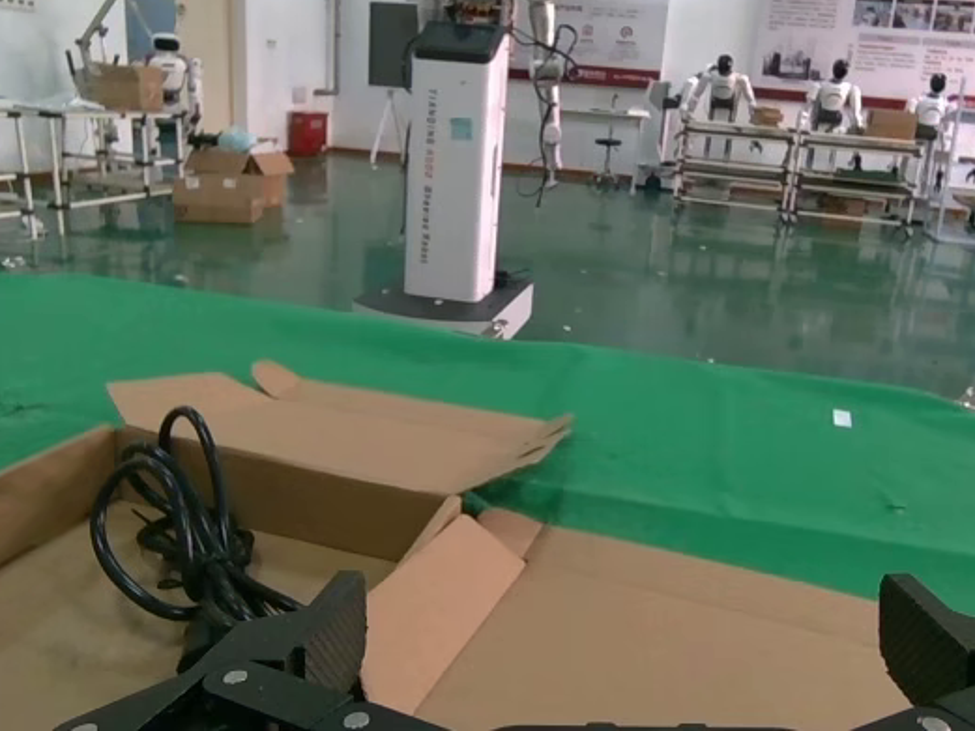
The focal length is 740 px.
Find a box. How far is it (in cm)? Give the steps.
Position in the image: (120, 86)
Edges: (77, 87), (161, 87)
Size in pixels = 161 - 77 = 84 px
True size ~ 54.0 cm
Depth = focal length * true size / size in pixels = 740 * 54.0 / 84 = 475.7 cm
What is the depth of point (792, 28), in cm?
629.9
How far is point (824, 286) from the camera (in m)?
4.23
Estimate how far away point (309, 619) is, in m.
0.13
